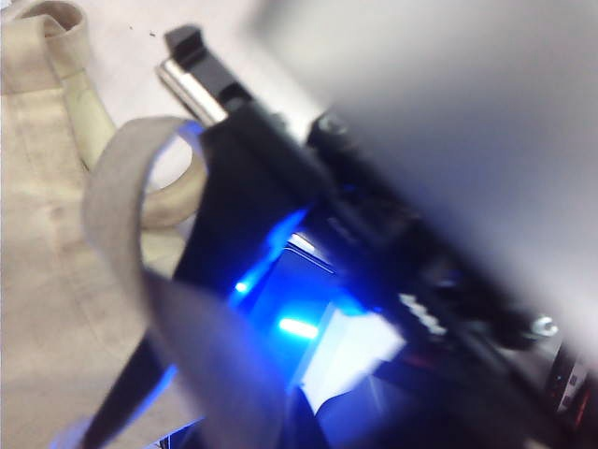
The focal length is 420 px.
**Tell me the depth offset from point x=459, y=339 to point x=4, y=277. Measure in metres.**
0.149 metres

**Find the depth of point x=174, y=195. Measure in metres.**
0.289 metres

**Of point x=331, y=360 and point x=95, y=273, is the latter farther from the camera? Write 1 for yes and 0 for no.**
0

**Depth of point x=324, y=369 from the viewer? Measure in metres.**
0.349 metres

